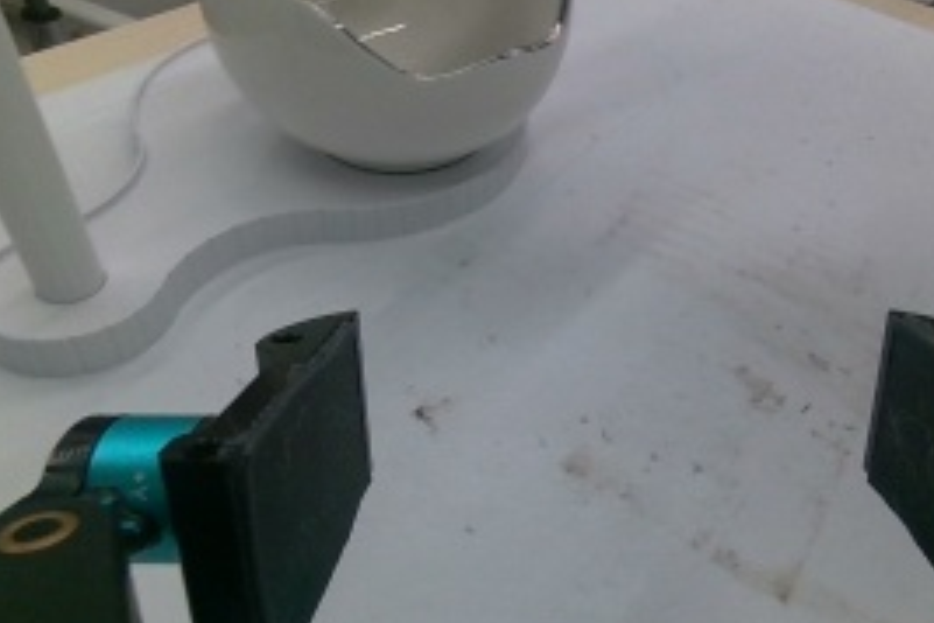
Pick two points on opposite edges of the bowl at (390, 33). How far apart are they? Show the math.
Physical span ≈ 12.0 cm
Opposite edges: (218, 52), (561, 52)
Span in pixels = 561 - 218 = 343 px
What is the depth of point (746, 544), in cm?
22.3
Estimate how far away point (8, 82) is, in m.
0.195
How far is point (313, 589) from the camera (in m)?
0.086
